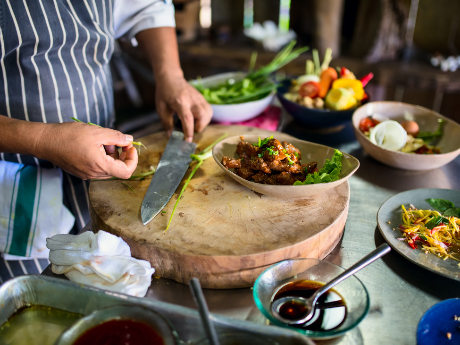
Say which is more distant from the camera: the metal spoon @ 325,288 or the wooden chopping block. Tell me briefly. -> Looks like the wooden chopping block.
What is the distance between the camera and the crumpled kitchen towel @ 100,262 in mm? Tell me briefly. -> Close to 653 millimeters.
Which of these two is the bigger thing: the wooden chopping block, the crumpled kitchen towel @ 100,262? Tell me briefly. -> I'd go with the wooden chopping block.
